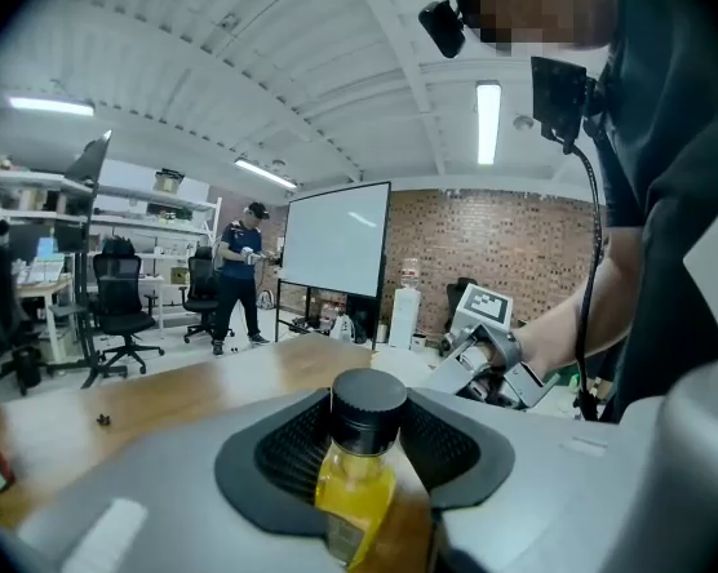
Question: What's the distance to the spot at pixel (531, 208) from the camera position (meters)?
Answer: 2.16 metres

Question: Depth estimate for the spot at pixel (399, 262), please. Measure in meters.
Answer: 3.08 metres

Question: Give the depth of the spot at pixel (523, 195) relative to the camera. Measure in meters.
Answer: 2.21 metres

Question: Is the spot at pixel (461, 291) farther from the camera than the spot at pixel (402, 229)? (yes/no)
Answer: No

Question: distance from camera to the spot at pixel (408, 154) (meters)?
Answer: 2.67 metres

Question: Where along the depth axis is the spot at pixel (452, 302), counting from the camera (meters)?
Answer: 2.35 metres

